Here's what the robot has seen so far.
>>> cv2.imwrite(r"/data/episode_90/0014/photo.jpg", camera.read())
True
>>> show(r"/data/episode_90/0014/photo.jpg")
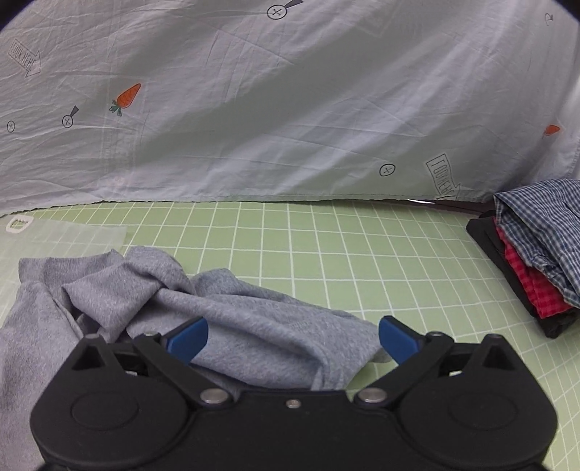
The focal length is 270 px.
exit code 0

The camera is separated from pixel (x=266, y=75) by 12.7 inches.
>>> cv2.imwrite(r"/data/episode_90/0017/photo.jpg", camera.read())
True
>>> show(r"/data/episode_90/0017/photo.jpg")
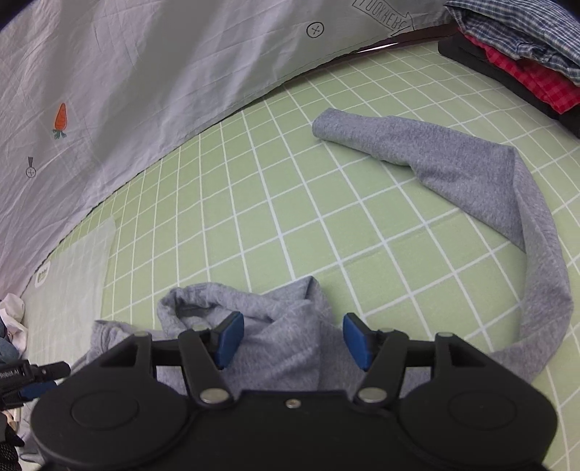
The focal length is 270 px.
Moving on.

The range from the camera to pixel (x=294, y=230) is 9.3 inches.
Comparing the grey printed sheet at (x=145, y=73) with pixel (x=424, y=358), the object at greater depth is the grey printed sheet at (x=145, y=73).
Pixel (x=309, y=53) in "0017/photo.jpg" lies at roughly 12.5 inches from the camera.
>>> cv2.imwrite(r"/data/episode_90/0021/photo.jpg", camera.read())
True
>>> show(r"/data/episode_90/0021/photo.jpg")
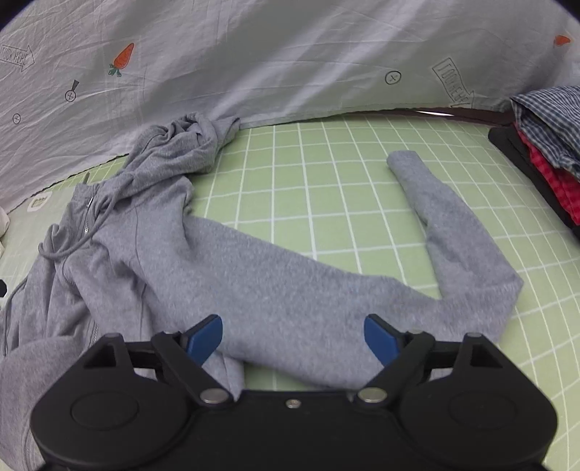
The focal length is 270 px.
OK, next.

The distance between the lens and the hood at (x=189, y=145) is 12.5 inches.
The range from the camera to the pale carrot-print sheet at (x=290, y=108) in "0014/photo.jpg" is 14.2 inches.
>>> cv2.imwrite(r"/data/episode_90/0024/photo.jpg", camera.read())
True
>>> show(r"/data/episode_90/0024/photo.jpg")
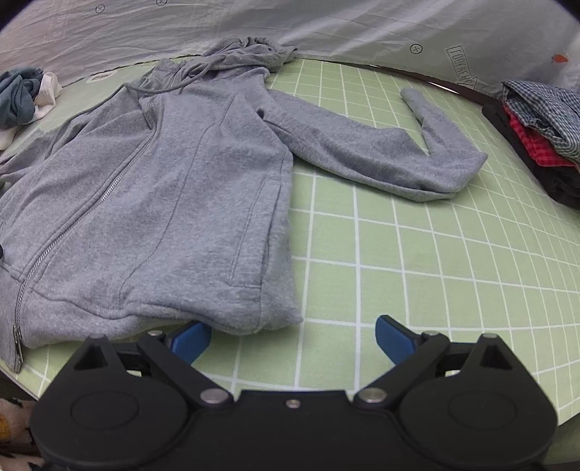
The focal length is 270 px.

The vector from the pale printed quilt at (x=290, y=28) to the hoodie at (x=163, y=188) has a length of 19.8 inches.
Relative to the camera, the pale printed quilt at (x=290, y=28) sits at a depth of 17.1 inches.
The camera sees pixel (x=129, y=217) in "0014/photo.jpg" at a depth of 14.8 inches.
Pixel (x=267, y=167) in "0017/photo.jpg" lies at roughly 11.4 inches from the camera.
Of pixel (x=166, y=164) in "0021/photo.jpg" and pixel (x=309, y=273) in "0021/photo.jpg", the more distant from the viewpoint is pixel (x=166, y=164) in "0021/photo.jpg".
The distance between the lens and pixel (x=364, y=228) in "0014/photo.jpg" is 16.4 inches.
